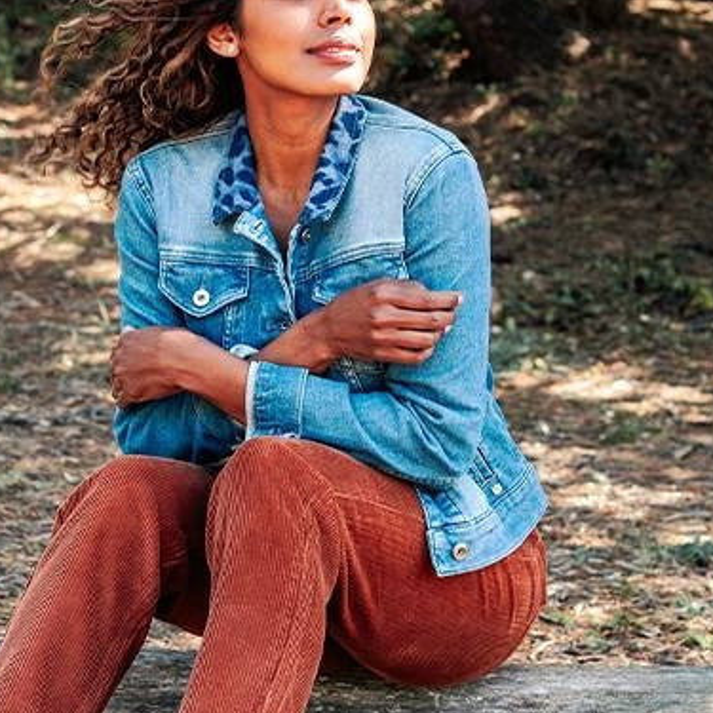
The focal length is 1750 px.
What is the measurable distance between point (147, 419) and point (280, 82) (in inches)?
24.9

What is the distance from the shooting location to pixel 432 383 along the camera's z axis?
9.49ft

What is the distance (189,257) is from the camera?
10.2 ft

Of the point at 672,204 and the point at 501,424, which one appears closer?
the point at 501,424

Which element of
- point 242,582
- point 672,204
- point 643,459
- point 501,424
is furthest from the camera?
point 672,204

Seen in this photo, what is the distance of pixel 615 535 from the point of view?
16.8 feet

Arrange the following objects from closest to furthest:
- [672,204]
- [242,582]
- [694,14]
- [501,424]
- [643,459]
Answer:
[242,582]
[501,424]
[643,459]
[672,204]
[694,14]

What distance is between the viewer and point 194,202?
123 inches

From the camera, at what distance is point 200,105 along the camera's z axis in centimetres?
328

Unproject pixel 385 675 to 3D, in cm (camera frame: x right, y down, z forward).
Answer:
(5, 56, 308)

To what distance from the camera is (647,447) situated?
20.2 ft

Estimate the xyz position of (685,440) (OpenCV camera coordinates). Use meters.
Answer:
(1.16, 0.30, 6.23)

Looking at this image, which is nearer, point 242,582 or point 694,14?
point 242,582

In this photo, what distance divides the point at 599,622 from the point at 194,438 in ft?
5.27

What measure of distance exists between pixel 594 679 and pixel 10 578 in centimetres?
193

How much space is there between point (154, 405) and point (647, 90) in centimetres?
692

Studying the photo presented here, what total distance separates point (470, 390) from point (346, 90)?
0.57 m

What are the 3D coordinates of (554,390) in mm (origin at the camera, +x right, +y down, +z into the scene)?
(775, 136, 6927)

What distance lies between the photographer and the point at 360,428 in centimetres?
286

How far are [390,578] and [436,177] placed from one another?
69 centimetres

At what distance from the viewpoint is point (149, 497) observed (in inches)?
111

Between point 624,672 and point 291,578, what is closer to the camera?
point 291,578

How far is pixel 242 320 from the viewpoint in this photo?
3.10 metres
